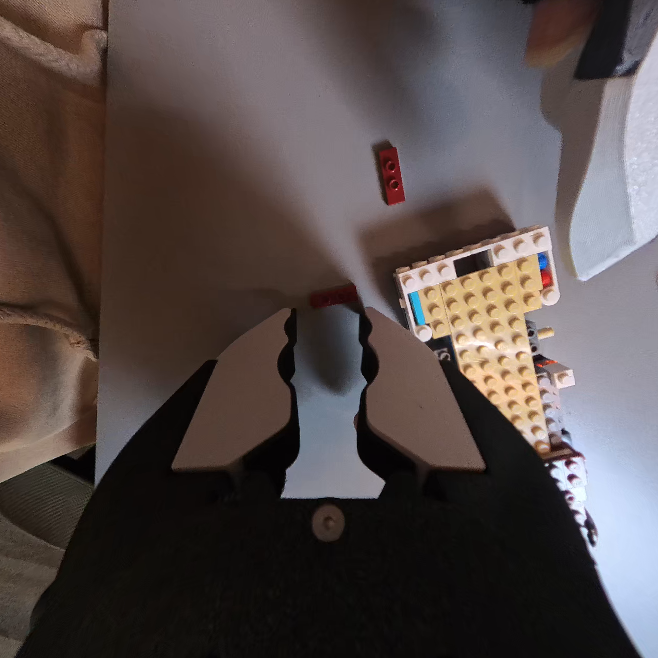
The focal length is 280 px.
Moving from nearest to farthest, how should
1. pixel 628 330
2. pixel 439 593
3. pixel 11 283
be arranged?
pixel 439 593, pixel 11 283, pixel 628 330

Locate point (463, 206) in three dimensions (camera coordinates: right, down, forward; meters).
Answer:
(0.065, -0.059, 0.134)

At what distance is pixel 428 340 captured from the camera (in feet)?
0.435

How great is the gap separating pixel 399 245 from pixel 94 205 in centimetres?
15.9

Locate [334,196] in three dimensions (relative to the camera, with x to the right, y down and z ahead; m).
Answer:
(0.003, -0.065, 0.137)

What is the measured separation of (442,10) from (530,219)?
0.319 feet

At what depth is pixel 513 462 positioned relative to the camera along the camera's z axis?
2.48 inches

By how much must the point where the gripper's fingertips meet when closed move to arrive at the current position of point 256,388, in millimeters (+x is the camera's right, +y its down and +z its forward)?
(-21, 26, -61)

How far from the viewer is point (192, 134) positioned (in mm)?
134

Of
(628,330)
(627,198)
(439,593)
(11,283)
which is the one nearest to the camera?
(439,593)

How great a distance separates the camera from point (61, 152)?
0.126 metres

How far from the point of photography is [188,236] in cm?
14.5

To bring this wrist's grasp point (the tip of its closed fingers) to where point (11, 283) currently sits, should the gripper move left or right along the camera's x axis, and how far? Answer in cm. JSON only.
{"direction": "left", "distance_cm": 13.2}

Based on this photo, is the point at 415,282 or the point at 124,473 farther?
the point at 415,282

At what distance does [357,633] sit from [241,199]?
0.155 m

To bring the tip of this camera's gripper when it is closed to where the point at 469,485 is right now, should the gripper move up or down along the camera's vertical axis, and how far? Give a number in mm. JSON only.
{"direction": "down", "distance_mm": 42}

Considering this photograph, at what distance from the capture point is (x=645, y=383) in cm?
14.5

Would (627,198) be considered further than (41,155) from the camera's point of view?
No

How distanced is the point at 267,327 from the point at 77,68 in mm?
140

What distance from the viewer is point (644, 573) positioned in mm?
169

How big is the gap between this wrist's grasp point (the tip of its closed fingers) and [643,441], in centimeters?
18.7

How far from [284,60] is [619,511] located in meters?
0.300

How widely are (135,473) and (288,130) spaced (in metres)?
0.147

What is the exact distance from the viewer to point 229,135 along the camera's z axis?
0.133 metres

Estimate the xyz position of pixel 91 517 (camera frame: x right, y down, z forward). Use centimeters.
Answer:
(-4.6, 3.7, 5.4)

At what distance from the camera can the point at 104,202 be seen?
0.473 ft

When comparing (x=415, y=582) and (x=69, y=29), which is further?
(x=69, y=29)
